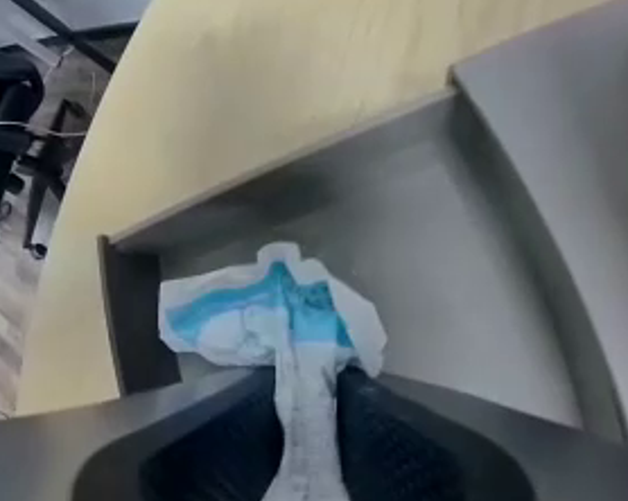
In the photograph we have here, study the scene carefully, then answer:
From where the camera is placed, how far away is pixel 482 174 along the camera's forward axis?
0.134 m

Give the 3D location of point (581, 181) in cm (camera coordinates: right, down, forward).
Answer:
(8.3, -2.0, 8.8)

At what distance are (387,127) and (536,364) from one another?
11.3cm

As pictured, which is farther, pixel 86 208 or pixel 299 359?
pixel 86 208

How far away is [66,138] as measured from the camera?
3.726 ft

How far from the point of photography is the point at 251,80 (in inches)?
7.28

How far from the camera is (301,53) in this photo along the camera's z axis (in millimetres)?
178

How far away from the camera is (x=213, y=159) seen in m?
0.185

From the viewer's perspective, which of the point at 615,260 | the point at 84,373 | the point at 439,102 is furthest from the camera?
the point at 84,373

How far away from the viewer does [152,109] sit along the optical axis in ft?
0.667

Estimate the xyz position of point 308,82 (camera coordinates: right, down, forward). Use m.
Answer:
(-0.003, -0.093, 0.175)

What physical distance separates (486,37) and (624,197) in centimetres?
11.8

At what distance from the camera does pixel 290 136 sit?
17.4cm

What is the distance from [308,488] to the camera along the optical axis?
10.9cm

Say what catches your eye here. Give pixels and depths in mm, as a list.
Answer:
- grey box [500,208]: 132 mm

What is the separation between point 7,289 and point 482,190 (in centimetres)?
202.1

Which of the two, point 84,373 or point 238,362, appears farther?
point 84,373

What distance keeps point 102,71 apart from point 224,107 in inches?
61.40
